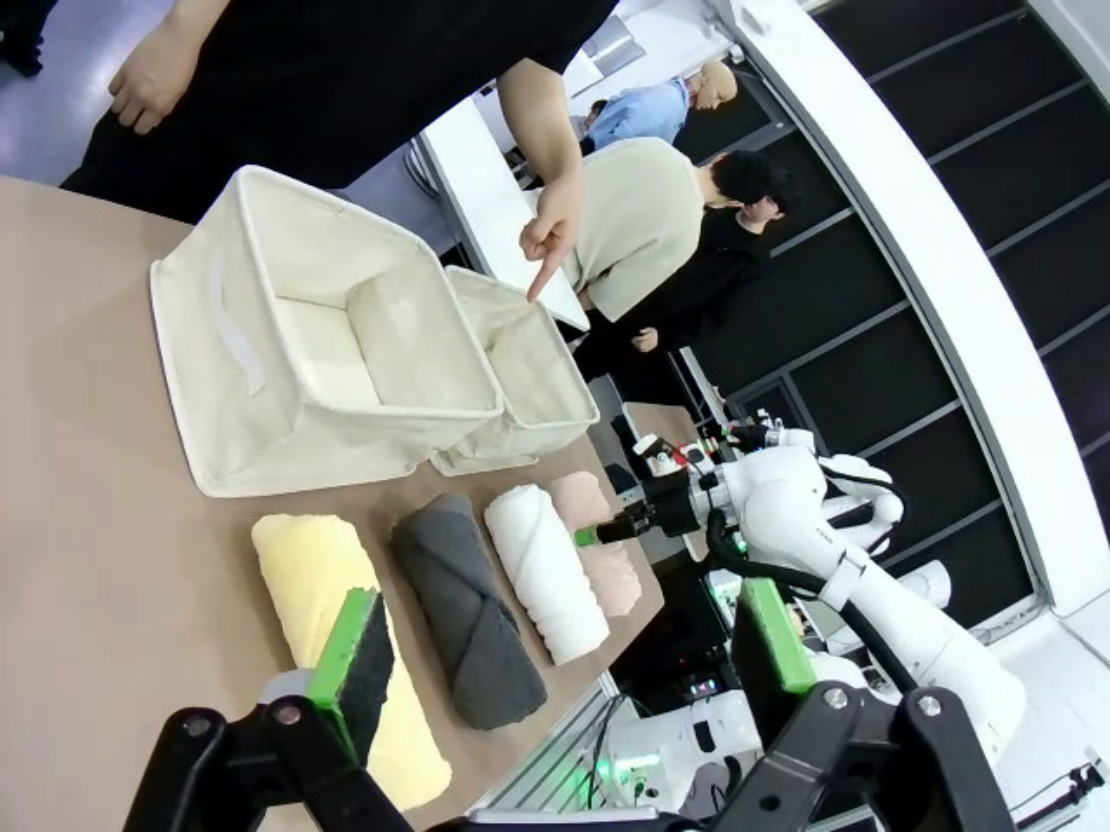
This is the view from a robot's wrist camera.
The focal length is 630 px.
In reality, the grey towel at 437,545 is 7 centimetres wide.
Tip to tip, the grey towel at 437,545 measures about 20 centimetres.
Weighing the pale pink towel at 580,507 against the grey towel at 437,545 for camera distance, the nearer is the grey towel.
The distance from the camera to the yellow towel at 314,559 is 40 centimetres.
